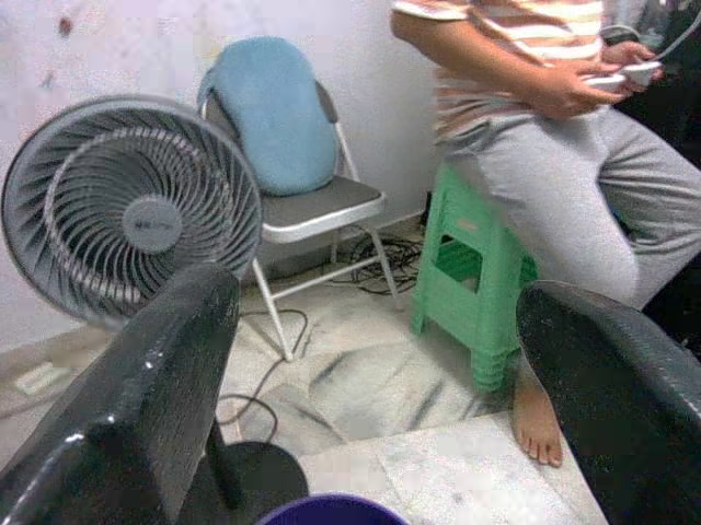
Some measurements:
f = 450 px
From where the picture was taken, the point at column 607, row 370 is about 7.1 centimetres away.
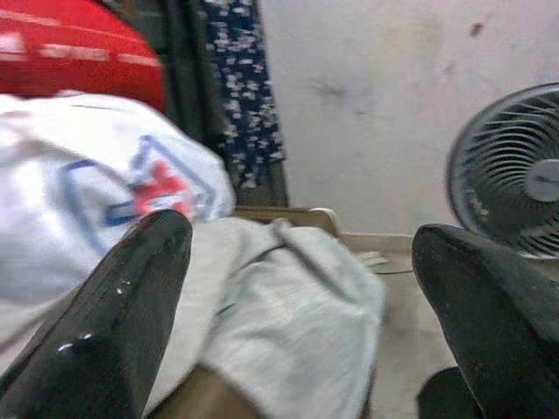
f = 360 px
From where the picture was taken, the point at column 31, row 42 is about 34.2 centimetres away.
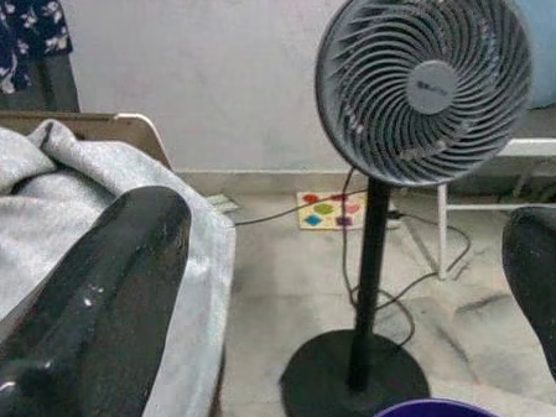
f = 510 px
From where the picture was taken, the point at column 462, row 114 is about 58.5 centimetres away.
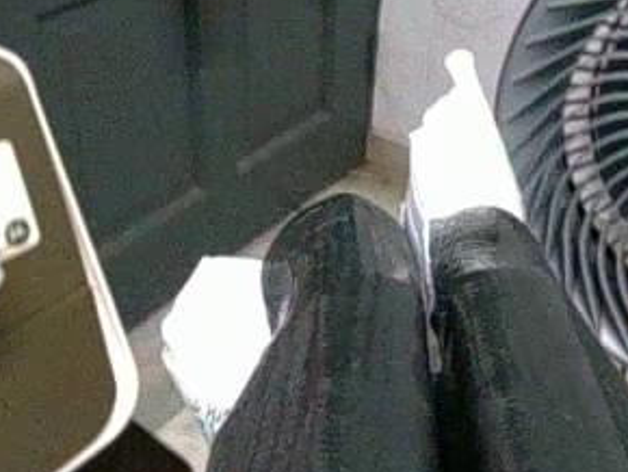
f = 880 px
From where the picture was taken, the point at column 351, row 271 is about 7.7 centimetres away.
